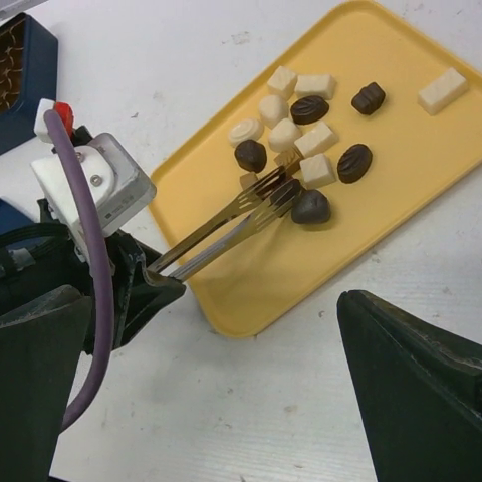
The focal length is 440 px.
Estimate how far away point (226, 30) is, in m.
0.517
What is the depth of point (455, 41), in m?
0.379
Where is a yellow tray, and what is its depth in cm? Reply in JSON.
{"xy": [363, 45], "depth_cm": 41.8}
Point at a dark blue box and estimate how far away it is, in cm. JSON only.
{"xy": [2, 75], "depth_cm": 66.3}
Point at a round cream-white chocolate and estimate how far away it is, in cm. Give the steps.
Location: (248, 130)
Opposite edges: (228, 136), (263, 126)
Size in pixels = √((263 - 228)² + (136 - 126)²) = 36 px
Actual size ≈ 3.7 cm
Distance from the camera = focal length · actual size / size in pixels = 440 · 3.7 / 36 = 45.2 cm
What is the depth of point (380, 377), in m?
0.113
